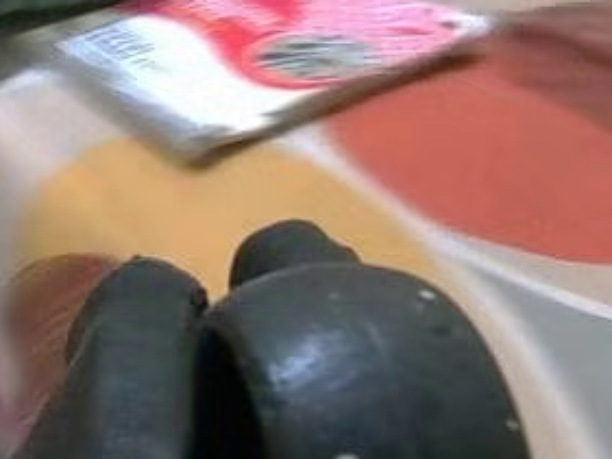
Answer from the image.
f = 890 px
**how far away is point (245, 118) from the camera in this shot
No need to be exact.**
533 millimetres

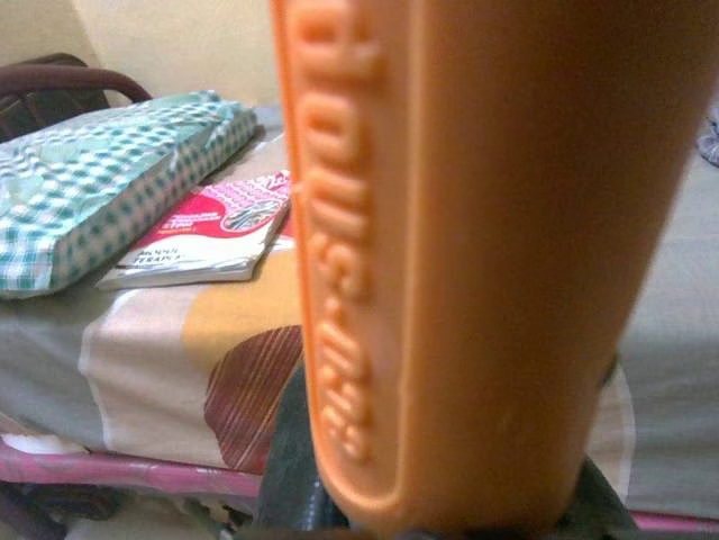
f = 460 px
**how far away is point (431, 198) from the camera in this shot
No need to be exact.**
46 millimetres

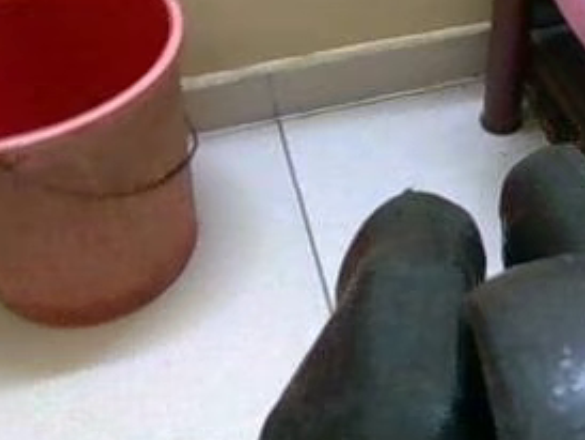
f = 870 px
**how far away is point (306, 212) from the camera in this shot
No need to be exact.**
1010 millimetres

